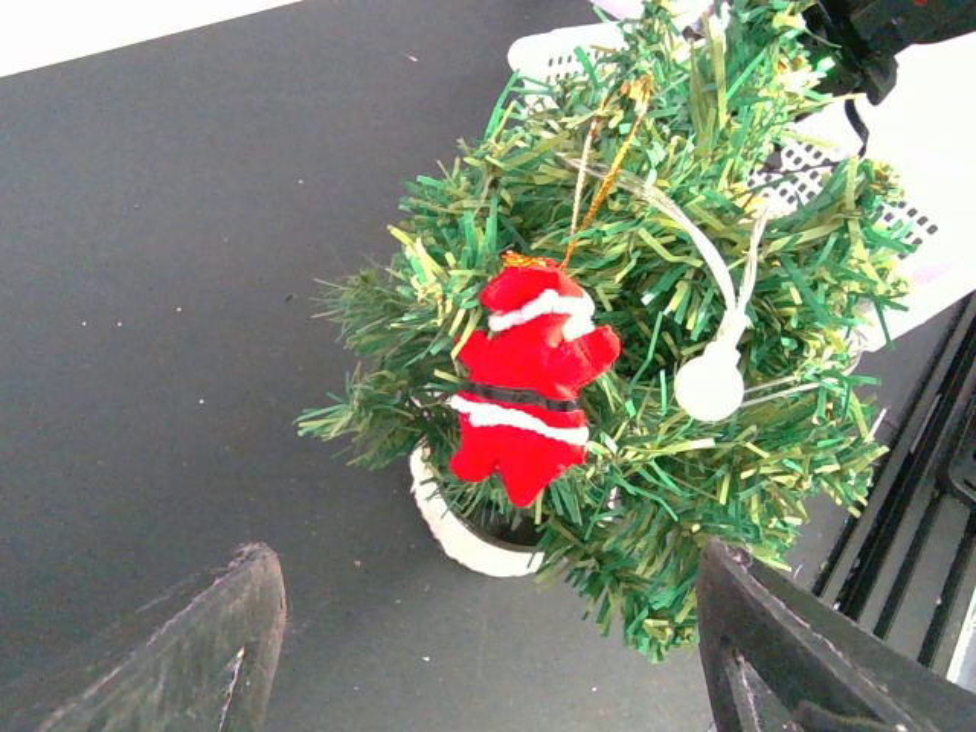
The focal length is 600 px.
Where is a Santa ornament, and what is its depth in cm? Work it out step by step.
Location: (543, 349)
Edges: (500, 475), (565, 272)
Size in pixels = √((565 − 500)² + (475 − 272)²) = 213 px
True size ≈ 5.0 cm
Distance = focal length × true size / size in pixels = 600 × 5.0 / 213 = 14.1 cm
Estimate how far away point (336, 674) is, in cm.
30.3
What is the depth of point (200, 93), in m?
0.520
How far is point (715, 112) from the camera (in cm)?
14.8
